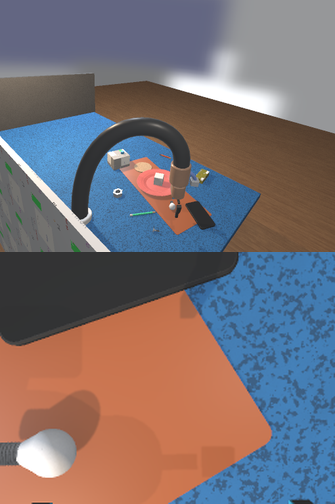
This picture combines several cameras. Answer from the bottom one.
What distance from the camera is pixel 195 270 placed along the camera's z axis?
181mm

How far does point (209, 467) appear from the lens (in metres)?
0.195

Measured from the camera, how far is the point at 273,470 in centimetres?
19.6

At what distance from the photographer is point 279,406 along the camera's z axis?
194 millimetres

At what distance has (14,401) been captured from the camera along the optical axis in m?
0.197

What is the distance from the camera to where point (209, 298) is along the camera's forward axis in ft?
0.628

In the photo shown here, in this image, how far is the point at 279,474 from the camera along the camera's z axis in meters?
0.196

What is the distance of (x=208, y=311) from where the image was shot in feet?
0.629
